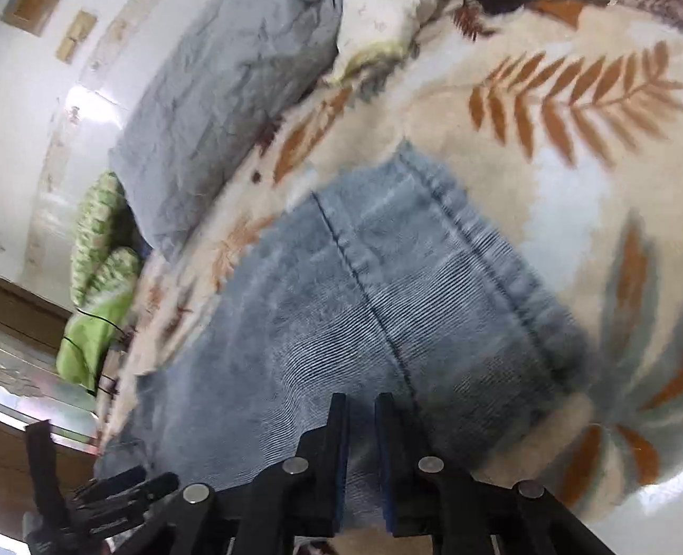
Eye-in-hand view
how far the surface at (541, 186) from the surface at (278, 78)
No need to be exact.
~0.45 metres
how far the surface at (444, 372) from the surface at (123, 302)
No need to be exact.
~0.84 metres
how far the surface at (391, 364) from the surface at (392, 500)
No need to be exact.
~0.07 metres
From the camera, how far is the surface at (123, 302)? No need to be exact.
~0.70 metres
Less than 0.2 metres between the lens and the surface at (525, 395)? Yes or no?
yes
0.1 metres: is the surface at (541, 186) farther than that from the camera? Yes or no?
yes
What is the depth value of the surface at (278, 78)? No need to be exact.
~0.43 metres
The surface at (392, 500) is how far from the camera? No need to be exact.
~0.06 metres
